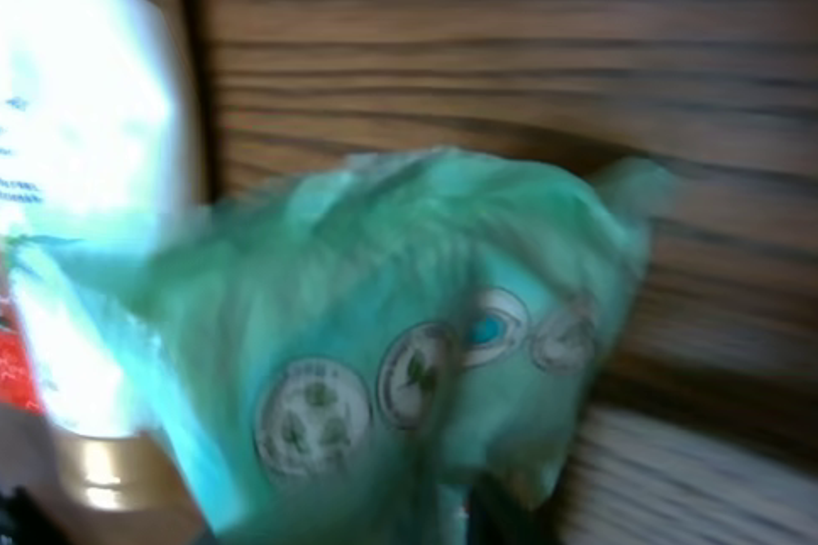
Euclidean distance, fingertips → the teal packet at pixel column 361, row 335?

37 mm

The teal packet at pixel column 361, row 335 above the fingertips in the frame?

yes

